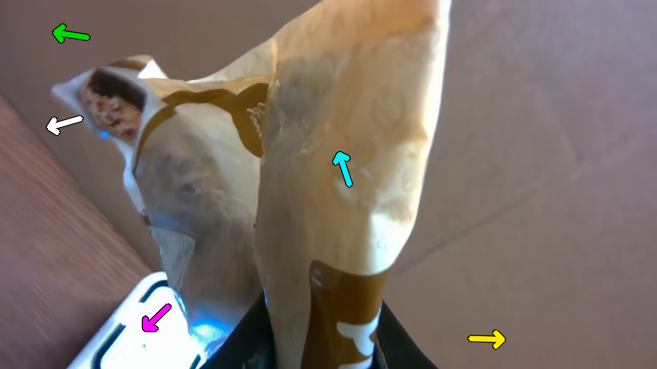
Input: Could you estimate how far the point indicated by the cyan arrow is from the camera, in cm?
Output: 6.5 cm
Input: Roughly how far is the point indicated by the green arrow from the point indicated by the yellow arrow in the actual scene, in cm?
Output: 56.1 cm
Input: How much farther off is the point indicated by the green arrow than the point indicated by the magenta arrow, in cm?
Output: 9.6 cm
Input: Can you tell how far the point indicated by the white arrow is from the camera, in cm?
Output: 39.5 cm
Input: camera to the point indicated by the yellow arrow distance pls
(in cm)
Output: 31.2 cm
